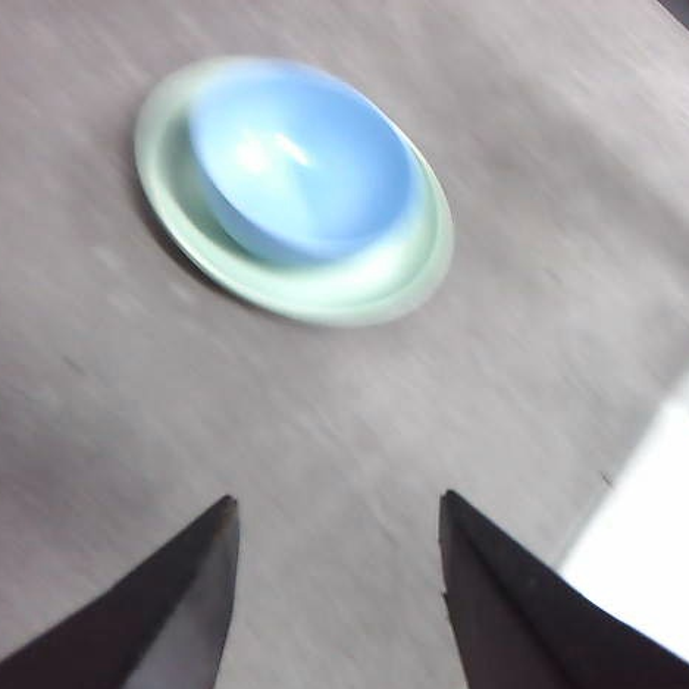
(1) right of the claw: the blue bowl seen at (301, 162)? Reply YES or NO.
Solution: NO
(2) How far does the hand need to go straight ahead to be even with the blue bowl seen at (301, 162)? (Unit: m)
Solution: around 0.370 meters
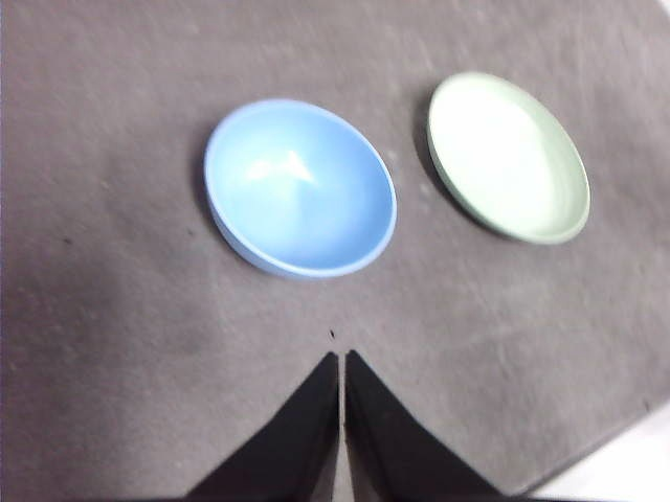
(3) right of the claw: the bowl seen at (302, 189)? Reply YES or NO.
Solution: NO
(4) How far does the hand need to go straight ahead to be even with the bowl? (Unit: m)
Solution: around 0.271 meters
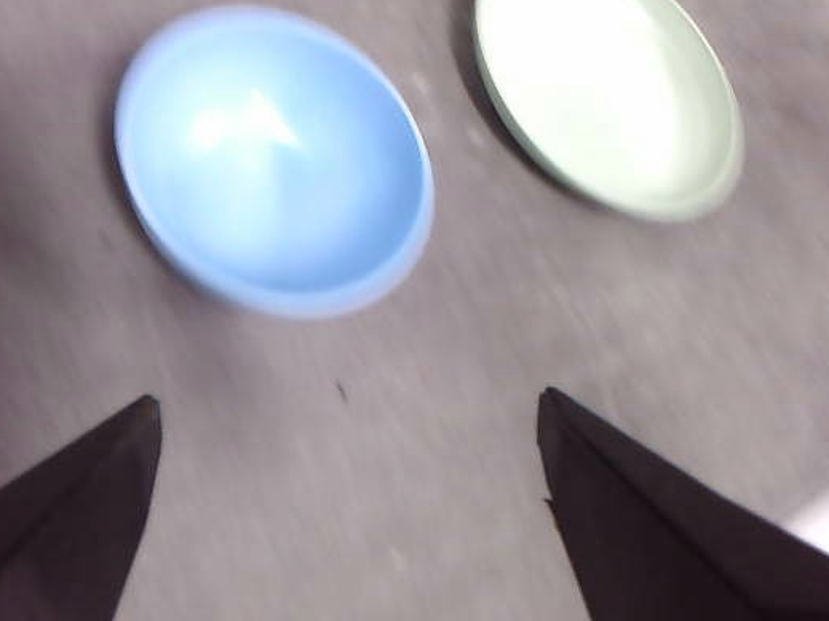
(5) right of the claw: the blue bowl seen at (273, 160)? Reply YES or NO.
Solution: NO
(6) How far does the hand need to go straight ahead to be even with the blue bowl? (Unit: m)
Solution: around 0.250 meters
